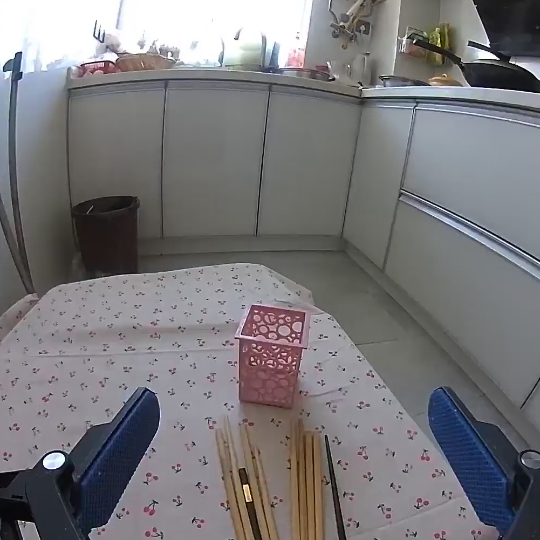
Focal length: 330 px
To be at the black wok at pixel (504,74), must the pink basket at pixel (273,374) go farther from the camera or closer to it?
Answer:
farther
Compared with the black wok at pixel (504,74), which side is the pink basket at pixel (273,374) on in the image, left or right?
Answer:
left
Quick one: in the image, is the black wok at pixel (504,74) down or up from the pink basket at pixel (273,374)?
Answer:
up
Would a finger opening of 130 millimetres be wide enough for the pink basket at pixel (273,374)?
Answer:
Yes
